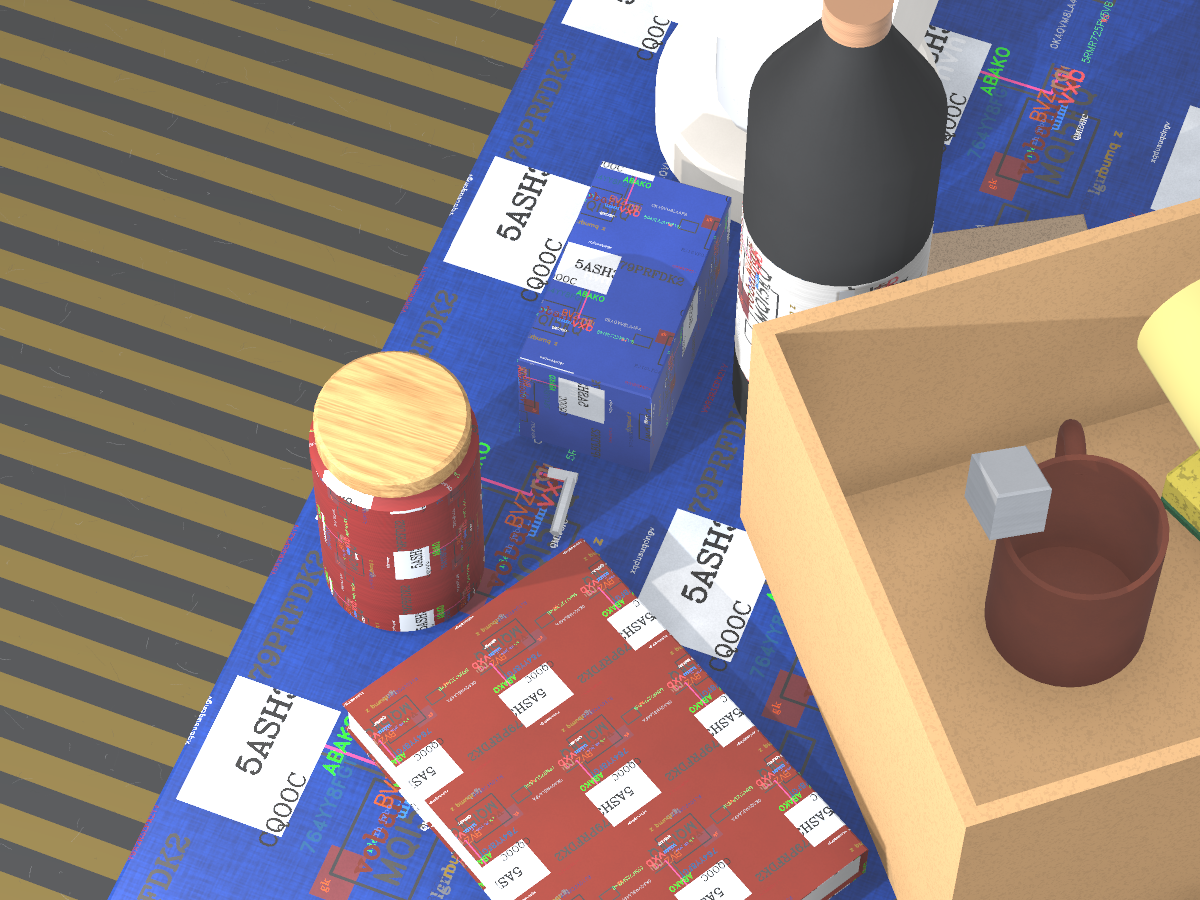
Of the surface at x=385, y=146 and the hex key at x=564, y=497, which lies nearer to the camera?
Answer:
the hex key at x=564, y=497
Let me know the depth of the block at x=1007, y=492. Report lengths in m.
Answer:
roughly 1.72 m
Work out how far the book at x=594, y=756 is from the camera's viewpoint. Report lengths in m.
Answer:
roughly 1.77 m
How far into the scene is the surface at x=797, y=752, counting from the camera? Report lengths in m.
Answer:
roughly 1.80 m
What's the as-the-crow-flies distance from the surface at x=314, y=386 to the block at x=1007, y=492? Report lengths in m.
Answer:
roughly 1.01 m
